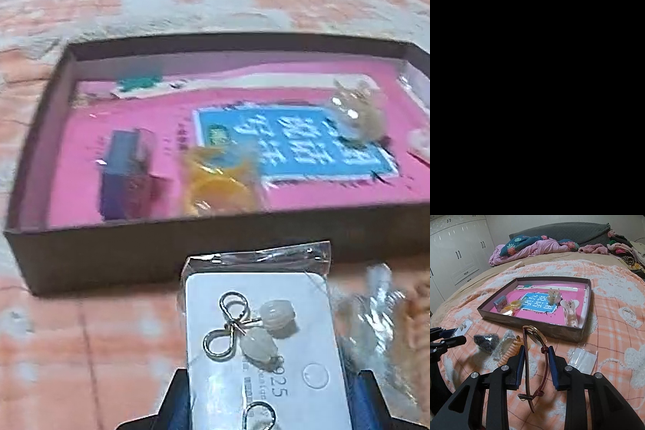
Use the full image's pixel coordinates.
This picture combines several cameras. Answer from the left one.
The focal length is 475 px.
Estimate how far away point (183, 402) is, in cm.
10.5
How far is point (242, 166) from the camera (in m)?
0.27
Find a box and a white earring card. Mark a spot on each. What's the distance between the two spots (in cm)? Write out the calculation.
Box: at (272, 224), depth ≈ 20.5 cm
White earring card: at (272, 382), depth ≈ 11.5 cm
Difference across the image ≈ 4.8 cm
Depth difference = 20.5 − 11.5 = 9.0 cm
Total distance = √(difference across the image² + depth difference²) = √(4.8² + 9.0²) = 10.2 cm
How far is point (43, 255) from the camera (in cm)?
18.9
